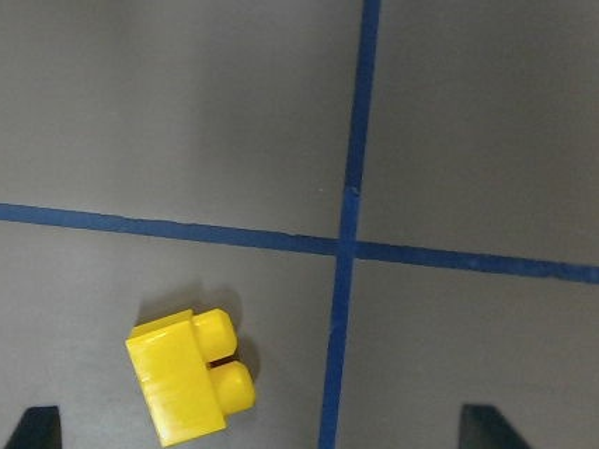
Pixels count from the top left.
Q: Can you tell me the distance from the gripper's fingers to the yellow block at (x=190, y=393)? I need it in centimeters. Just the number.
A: 20.2
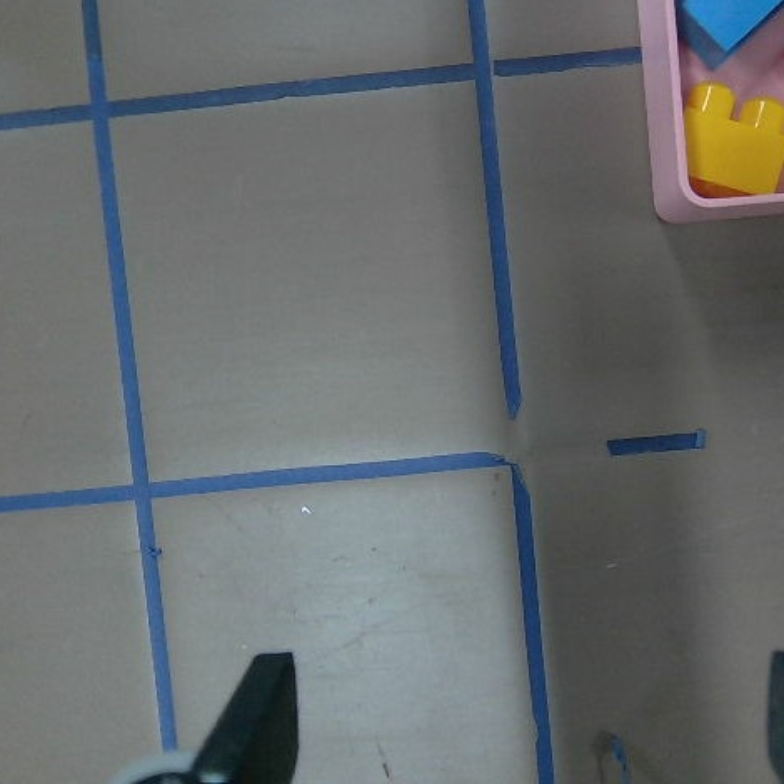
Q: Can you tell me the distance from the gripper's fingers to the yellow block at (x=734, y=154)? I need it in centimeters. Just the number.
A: 36.4
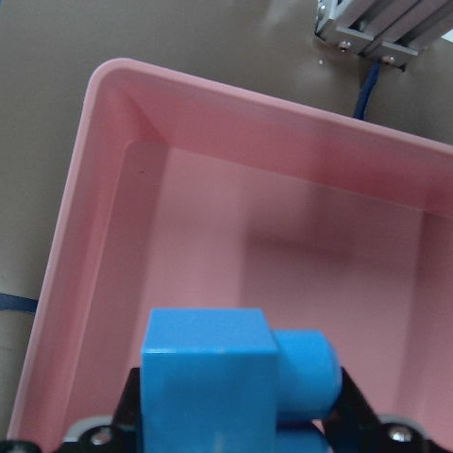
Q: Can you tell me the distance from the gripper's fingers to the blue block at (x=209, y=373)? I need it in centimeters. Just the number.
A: 4.9
